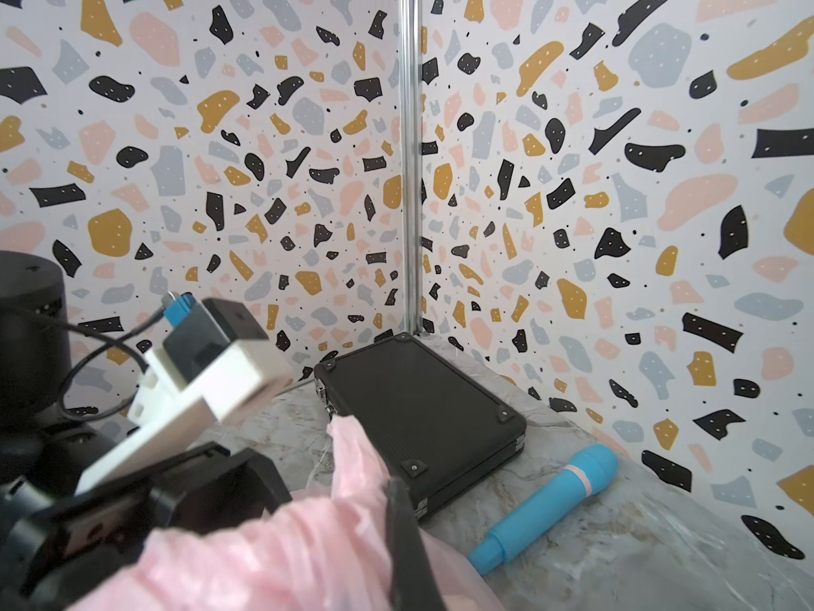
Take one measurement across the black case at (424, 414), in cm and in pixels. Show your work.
Actual size: about 28.9 cm
Opposite edges: (366, 346), (480, 479)
Size in pixels = sqrt((480 - 366)^2 + (479 - 346)^2) = 175 px
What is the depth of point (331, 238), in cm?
69.7
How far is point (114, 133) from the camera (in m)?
0.481
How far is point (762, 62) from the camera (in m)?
0.315
